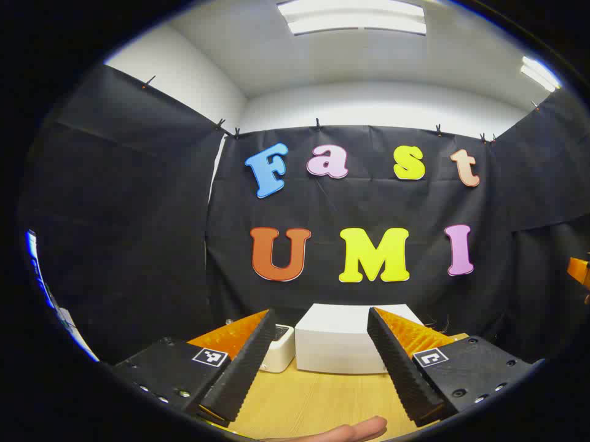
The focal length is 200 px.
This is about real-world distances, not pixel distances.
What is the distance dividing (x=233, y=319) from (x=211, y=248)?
0.458m

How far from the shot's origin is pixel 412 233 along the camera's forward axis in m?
0.821

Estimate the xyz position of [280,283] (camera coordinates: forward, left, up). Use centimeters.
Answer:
(90.7, 7.7, -34.4)

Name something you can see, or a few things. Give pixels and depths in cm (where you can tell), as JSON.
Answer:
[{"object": "white microwave oven", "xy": [345, 337], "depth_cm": 45.3}, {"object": "wooden worktop", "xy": [316, 399]}, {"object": "small white appliance", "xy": [278, 348], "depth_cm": 49.6}]

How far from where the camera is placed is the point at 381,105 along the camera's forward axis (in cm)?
138.1

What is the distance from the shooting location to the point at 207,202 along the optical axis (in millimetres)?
1049

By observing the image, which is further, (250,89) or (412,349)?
(250,89)

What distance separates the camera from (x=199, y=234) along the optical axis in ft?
3.226

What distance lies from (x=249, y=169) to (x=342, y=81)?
169.4cm

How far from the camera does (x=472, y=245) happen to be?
0.683 m

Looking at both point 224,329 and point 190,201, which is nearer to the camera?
point 224,329

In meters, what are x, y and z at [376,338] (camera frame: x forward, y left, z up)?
(0.109, -0.055, -0.097)

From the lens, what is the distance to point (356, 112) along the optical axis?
1418 mm

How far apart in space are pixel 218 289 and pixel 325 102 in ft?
6.393

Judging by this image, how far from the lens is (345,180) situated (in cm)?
96.9

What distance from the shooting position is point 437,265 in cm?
72.8

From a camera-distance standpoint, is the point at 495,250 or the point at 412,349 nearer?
the point at 412,349

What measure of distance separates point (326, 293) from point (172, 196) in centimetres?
93.0
